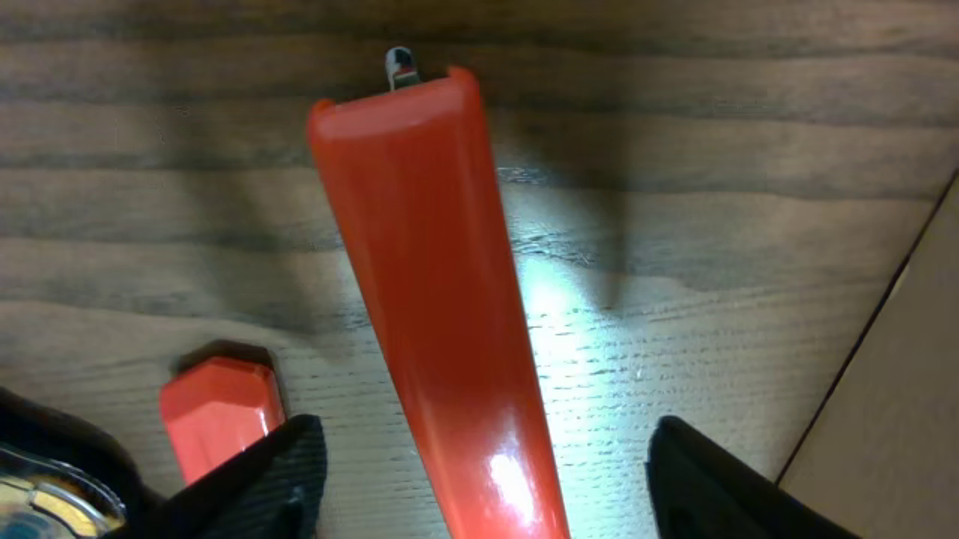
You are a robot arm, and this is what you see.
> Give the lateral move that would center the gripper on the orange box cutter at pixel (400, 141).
0.3 inches left
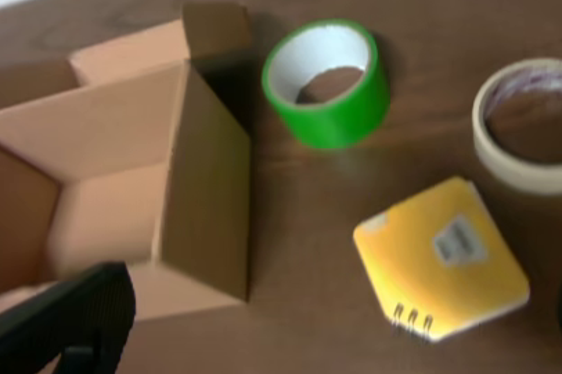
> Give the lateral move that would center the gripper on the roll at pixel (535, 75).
5.2 inches right
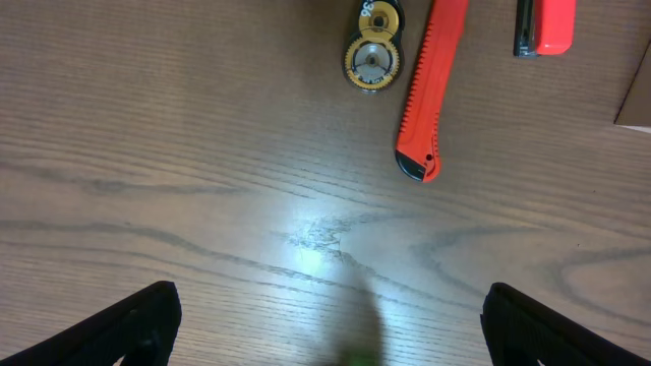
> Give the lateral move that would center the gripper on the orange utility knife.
2.8 inches right
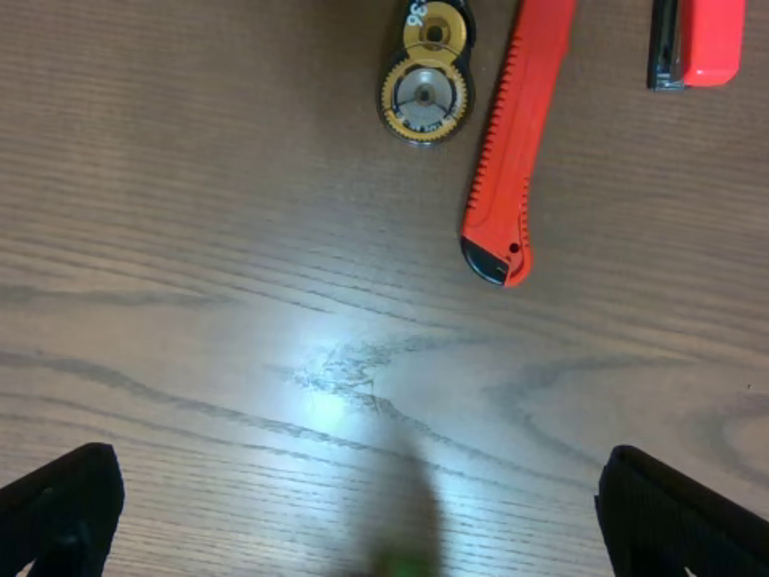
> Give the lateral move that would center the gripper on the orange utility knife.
2.8 inches right
